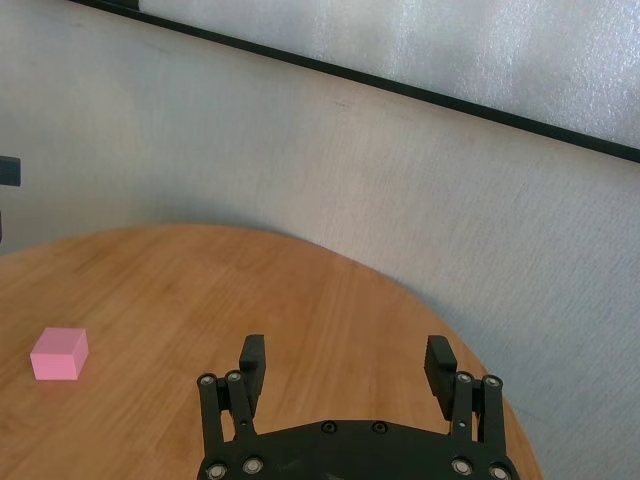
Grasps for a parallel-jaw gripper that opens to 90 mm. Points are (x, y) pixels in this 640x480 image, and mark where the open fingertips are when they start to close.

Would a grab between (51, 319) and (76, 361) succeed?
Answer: No

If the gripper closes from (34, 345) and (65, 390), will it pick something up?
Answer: Yes

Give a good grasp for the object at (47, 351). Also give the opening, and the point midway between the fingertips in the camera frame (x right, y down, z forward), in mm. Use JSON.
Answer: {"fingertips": [[27, 360], [97, 361]], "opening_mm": 53, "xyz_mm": [-218, 101, 332]}

